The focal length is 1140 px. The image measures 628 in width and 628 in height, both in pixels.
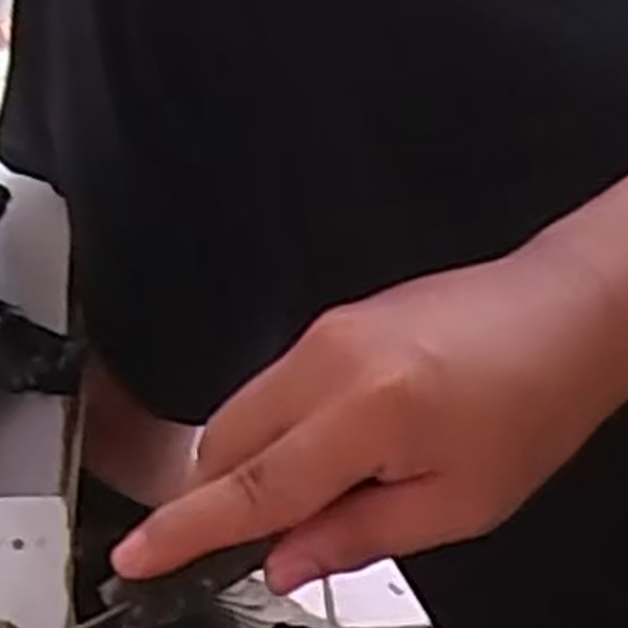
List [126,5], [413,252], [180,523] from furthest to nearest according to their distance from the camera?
[413,252]
[126,5]
[180,523]

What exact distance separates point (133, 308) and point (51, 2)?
0.179 meters

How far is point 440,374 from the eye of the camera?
32.6 centimetres

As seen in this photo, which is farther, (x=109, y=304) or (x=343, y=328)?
(x=109, y=304)

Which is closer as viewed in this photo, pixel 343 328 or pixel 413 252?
pixel 343 328

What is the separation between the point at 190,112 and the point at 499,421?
0.906ft

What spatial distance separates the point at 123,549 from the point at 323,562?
61 mm

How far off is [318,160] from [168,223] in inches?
3.35

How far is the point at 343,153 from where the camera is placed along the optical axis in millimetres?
575

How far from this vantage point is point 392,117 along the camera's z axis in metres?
0.559

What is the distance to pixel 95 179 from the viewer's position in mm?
577

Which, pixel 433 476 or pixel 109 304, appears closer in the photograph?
pixel 433 476

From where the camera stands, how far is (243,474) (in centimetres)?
33.5

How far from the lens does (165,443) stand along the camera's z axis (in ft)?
2.452

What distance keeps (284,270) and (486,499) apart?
29.7 cm

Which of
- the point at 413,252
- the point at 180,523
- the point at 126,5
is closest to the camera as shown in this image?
the point at 180,523

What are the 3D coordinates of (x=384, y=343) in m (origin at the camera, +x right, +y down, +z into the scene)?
(0.021, 0.009, 0.336)

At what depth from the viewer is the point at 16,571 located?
0.418m

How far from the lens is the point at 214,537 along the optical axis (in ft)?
1.095

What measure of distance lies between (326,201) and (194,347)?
0.388 ft

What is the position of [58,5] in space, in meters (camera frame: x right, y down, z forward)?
(-0.112, -0.135, 0.508)

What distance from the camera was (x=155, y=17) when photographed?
51.2 centimetres

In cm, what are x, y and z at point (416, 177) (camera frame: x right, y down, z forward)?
(5.2, -6.9, 58.4)
